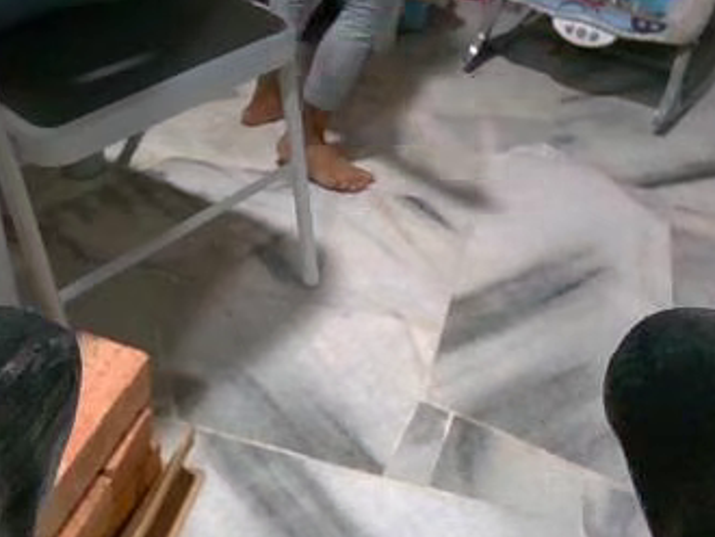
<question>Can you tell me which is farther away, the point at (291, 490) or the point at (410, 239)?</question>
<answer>the point at (410, 239)</answer>
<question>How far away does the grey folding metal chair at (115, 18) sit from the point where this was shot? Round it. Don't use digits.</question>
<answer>ninety-four centimetres</answer>
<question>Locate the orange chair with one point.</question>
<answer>orange chair not visible</answer>
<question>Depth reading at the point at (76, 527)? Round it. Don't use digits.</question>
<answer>seventy-six centimetres</answer>
